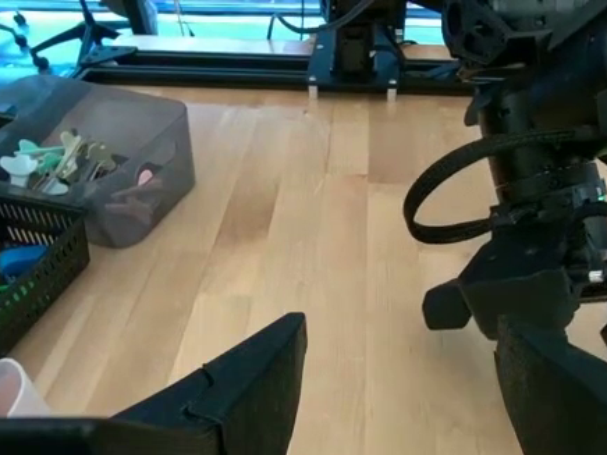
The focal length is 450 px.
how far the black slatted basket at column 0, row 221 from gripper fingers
42.9 centimetres
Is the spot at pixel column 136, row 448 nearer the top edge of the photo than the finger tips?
no
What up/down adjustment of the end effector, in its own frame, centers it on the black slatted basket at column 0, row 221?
down 5.0 centimetres
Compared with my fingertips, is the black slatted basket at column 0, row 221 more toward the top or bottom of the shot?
top
